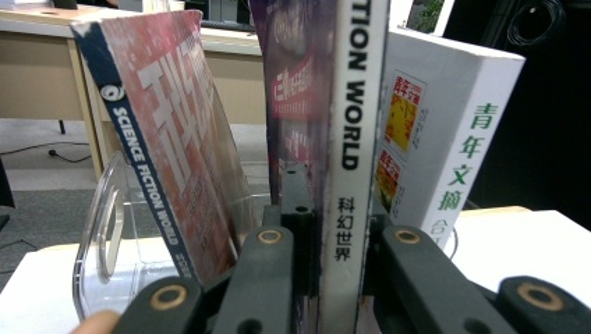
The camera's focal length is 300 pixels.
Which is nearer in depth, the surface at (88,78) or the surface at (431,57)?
the surface at (431,57)

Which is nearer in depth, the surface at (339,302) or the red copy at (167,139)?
the surface at (339,302)

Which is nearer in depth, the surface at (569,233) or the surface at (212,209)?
the surface at (212,209)

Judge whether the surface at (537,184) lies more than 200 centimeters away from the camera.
no

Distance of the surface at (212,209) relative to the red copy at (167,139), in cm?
5.2 centimeters

